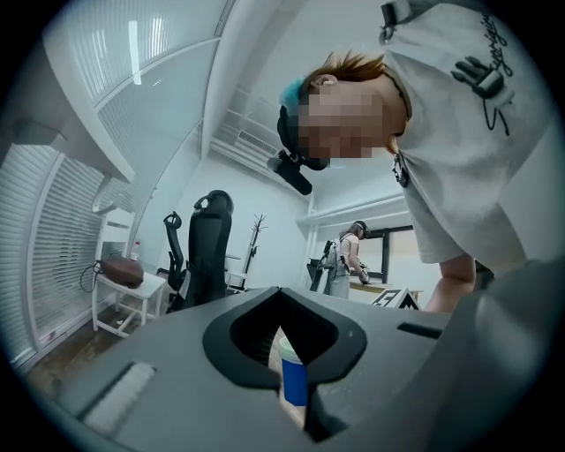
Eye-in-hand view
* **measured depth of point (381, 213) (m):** 2.07
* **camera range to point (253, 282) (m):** 2.82
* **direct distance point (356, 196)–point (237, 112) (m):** 3.31
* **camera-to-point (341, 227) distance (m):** 3.04
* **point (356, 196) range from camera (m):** 2.81
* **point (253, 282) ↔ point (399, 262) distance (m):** 2.98
